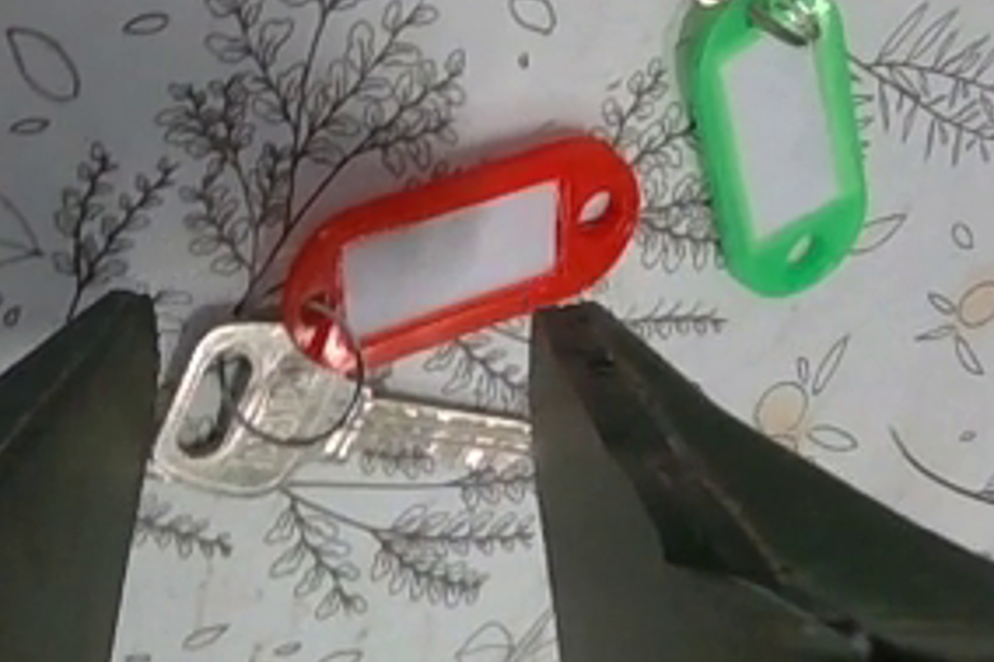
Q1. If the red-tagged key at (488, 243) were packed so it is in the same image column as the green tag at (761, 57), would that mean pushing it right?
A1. yes

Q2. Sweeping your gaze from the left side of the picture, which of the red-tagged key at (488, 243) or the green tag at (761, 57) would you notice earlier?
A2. the red-tagged key

